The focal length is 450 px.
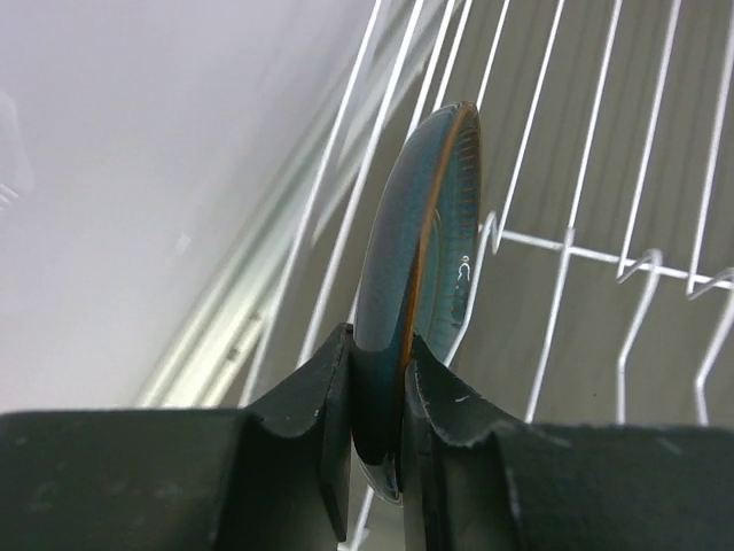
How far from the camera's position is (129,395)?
0.944 feet

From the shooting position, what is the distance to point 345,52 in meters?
0.301

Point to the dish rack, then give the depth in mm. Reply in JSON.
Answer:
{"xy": [574, 247], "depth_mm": 238}

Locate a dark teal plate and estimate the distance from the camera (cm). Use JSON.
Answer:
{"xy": [419, 253], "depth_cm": 10.3}

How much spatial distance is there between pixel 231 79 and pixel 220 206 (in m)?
0.075

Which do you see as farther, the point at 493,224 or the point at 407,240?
the point at 493,224

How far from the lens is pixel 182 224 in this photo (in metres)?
0.258

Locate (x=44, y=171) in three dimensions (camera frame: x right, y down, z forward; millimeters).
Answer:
(-129, -41, 174)

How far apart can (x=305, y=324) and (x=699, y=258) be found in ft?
0.694

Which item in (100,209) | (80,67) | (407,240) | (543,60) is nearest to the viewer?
(407,240)

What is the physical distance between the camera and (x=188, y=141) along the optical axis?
0.759 feet

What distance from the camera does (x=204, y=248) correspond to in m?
0.282

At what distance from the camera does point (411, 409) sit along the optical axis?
0.081 m

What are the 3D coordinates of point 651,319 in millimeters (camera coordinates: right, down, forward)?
(142, 22, 226)

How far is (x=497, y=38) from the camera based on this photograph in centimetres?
27.4

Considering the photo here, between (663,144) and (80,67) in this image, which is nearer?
(80,67)

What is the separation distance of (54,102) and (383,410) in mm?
166

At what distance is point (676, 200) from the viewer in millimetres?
236

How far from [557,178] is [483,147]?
45 mm
